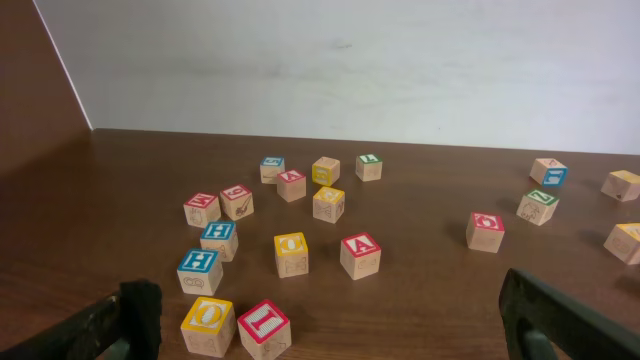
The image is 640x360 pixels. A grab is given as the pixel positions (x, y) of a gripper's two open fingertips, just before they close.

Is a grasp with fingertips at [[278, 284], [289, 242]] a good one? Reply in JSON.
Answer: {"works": true}

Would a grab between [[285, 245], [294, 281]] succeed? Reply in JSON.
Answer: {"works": true}

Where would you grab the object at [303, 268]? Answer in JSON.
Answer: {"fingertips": [[266, 266], [315, 256]]}

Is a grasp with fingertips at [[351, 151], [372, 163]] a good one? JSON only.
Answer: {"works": false, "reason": "misses"}

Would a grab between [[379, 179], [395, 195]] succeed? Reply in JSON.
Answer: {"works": false, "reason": "misses"}

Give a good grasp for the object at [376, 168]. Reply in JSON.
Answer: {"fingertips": [[349, 171], [387, 174]]}

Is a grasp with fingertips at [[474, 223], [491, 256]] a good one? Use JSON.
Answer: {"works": true}

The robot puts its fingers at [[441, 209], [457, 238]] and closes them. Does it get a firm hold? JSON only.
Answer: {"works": false, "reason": "slips"}

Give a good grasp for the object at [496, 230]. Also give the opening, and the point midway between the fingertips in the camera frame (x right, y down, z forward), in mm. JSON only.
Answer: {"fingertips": [[457, 234], [507, 242]], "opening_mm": 54, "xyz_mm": [184, 66, 368]}

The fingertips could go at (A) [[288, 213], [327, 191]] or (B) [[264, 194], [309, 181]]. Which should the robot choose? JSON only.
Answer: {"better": "B", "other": "misses"}

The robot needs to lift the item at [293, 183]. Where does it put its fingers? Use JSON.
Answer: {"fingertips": [[275, 196], [308, 185]]}

